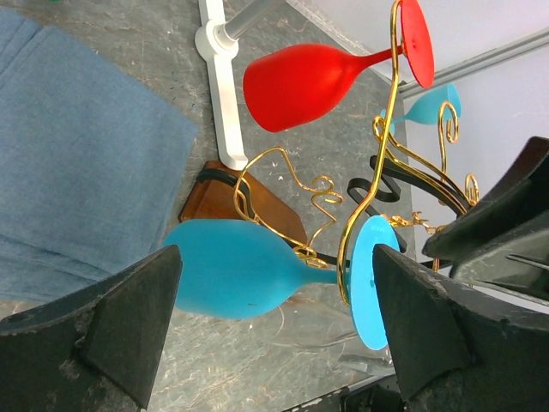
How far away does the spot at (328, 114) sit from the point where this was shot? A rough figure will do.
~67 cm.
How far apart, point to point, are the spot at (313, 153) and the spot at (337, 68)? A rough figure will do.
~31 cm.
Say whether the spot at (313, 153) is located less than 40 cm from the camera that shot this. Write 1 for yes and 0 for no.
0
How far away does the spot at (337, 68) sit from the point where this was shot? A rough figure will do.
~30 cm.
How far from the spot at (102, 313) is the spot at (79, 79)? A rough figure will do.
~33 cm.
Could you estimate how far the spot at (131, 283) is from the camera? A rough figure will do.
~10 cm.
